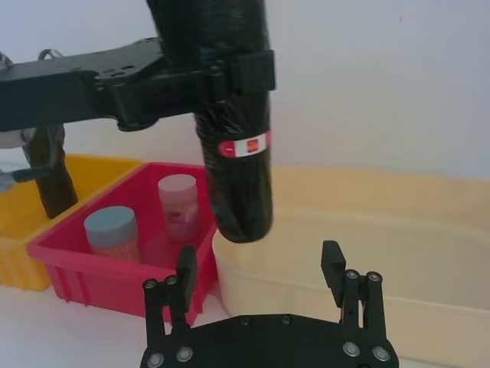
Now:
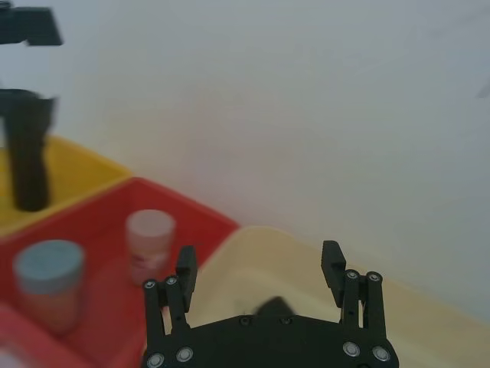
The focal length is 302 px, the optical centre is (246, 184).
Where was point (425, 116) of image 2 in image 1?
[403, 29]
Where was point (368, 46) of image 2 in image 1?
out of view
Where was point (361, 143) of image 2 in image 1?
[358, 71]
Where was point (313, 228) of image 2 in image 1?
[339, 161]
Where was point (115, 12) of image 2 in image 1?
[124, 30]
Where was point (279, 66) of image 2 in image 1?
[273, 28]
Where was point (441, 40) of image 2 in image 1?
out of view
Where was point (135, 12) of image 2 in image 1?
[141, 24]
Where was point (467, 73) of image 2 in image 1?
out of view
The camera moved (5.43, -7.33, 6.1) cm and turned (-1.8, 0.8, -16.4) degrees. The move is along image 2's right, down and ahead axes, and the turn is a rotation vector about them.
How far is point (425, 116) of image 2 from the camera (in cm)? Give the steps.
In image 1: (403, 29)
Lens distortion: small
Without the rotation = (403, 29) rotated by (1.8, -0.8, 16.4) degrees = (439, 69)
Disparity in y = 69 - 116 = -47 px
Pixels from centre = 69 - 184 = -115 px
Depth = (focal length × move down - pixels from centre × move ahead) / disparity = (302 × (-7.33) - (-115) × 6.1) / (-47) = (-2213.66 - (-701.5)) / (-47) = -1512.16 / (-47) = 32.2 cm
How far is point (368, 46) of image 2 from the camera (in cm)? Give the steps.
In image 1: out of view, so can't triangulate
Depth by eye ≈ 30.7 cm
